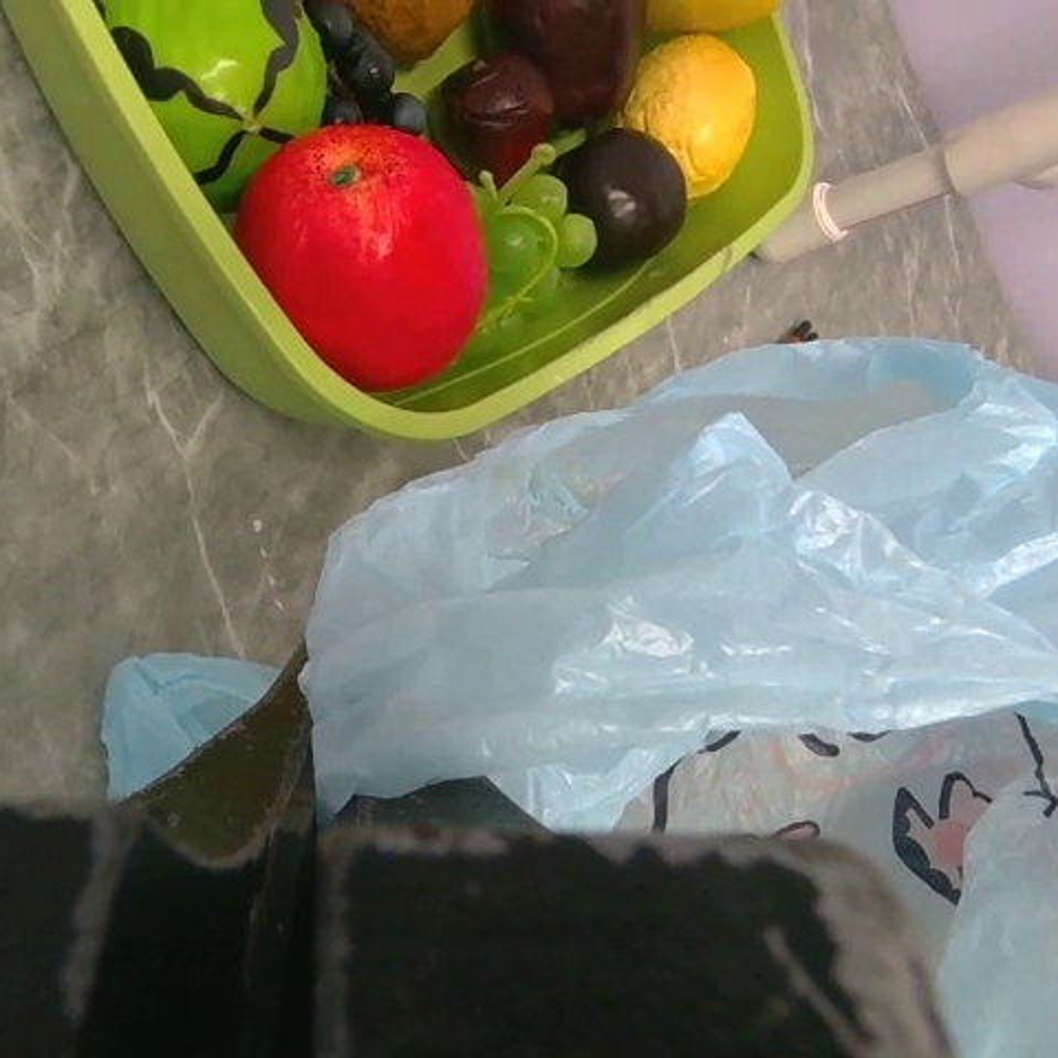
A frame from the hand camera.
Checking the red apple located at <353, 225> against the plastic bag located at <803, 600>, the one with less depth is the plastic bag.
The real-world distance between the red apple located at <353, 225> and the plastic bag located at <803, 600> is approximately 8 in.
